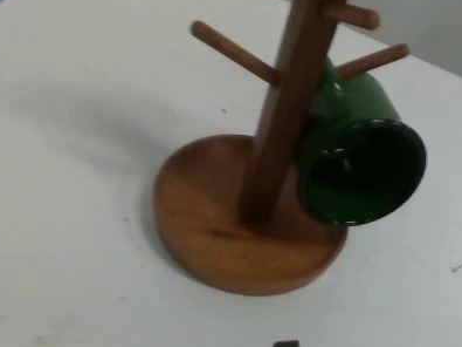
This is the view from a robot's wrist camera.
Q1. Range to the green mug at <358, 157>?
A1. 536 mm

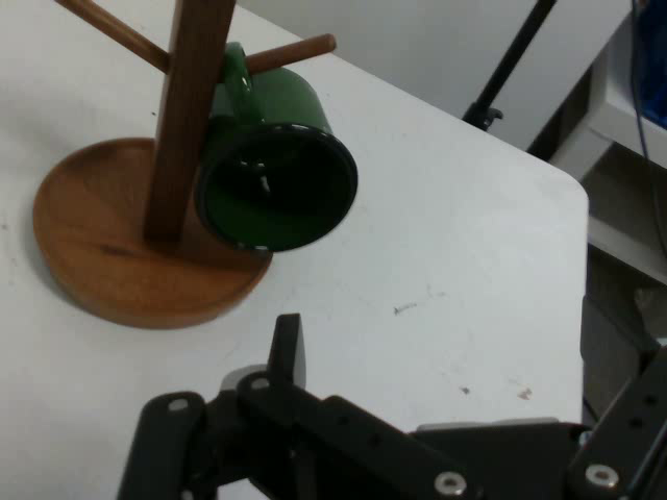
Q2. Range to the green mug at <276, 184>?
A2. 405 mm

